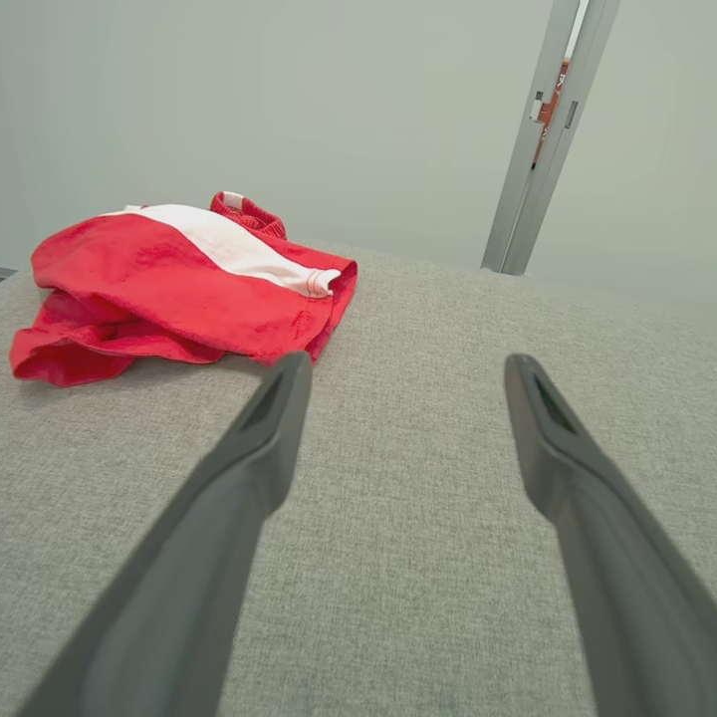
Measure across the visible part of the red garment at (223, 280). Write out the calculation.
Real size: about 19.8 cm
Opposite edges: (46, 299), (357, 267)
Size in the image = sqrt((357 - 46)^2 + (299 - 267)^2) = 313 px
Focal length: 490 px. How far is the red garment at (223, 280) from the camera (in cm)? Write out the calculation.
Depth = focal length * real size / size in the image = 490 * 19.8 / 313 = 31.0 cm
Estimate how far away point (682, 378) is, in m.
0.34
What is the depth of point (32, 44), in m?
0.65
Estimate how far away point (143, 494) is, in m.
0.21
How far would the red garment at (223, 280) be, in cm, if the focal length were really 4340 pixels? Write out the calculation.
Depth = focal length * real size / size in the image = 4340 * 19.8 / 313 = 274.5 cm
